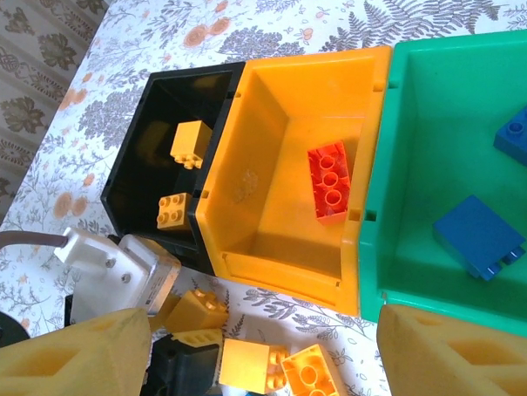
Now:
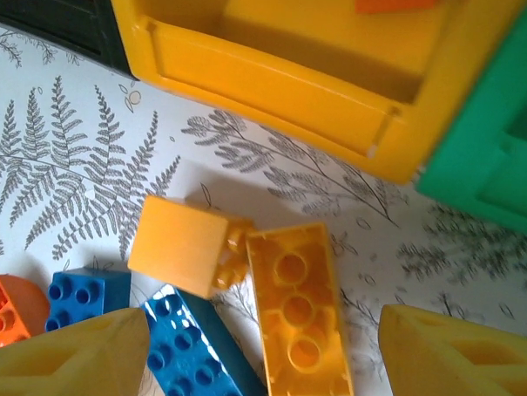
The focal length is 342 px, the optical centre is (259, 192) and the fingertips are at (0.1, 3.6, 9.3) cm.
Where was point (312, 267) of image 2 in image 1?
[319, 373]
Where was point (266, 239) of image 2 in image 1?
[292, 360]
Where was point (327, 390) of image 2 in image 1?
out of view
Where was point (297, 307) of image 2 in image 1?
out of view
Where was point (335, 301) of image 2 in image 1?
[337, 391]
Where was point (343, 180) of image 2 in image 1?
[336, 316]
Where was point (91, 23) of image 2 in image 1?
[195, 254]
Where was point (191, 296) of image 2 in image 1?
[255, 394]
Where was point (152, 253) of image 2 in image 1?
[232, 371]
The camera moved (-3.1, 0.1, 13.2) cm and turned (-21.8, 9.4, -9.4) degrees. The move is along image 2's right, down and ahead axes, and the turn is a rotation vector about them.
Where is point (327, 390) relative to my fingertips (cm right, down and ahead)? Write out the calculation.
Same point in image 1: out of view, so can't triangulate
Depth ≈ 12.3 cm
Right of the camera = (x - centre x) · depth / focal length = (327 - 259) · 12.3 / 342 = 2.4 cm
Down from the camera = (y - centre y) · depth / focal length = (390 - 192) · 12.3 / 342 = 7.1 cm
From the fingertips = (right, down, depth) - fingertips = (2.4, 7.1, 12.3) - (0.1, 3.6, 9.3) = (2.3, 3.5, 3.0) cm
If I closed now, would that point be between the fingertips? no
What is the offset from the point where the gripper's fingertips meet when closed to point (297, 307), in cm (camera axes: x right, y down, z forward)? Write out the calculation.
Same point in image 1: out of view, so can't triangulate
Depth ≈ 13.1 cm
Right of the camera = (x - centre x) · depth / focal length = (297 - 259) · 13.1 / 342 = 1.5 cm
Down from the camera = (y - centre y) · depth / focal length = (307 - 192) · 13.1 / 342 = 4.4 cm
From the fingertips = (right, down, depth) - fingertips = (1.5, 4.4, 13.1) - (0.1, 3.6, 9.3) = (1.4, 0.8, 3.8) cm
If I closed now, would that point be between the fingertips? no
